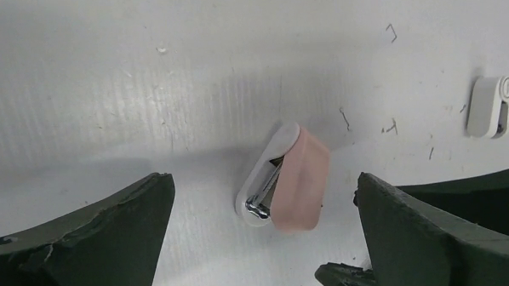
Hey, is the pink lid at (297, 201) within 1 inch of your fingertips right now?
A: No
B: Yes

A

